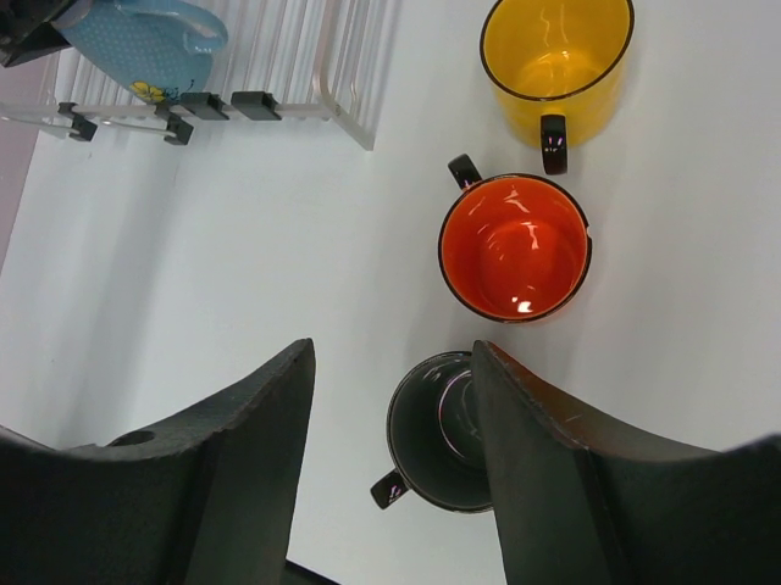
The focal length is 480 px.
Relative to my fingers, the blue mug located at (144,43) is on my left.
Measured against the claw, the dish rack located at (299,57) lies left.
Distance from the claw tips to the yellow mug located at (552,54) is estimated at 296 millimetres.
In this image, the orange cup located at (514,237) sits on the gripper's right.
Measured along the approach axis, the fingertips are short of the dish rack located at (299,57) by 378 millimetres.
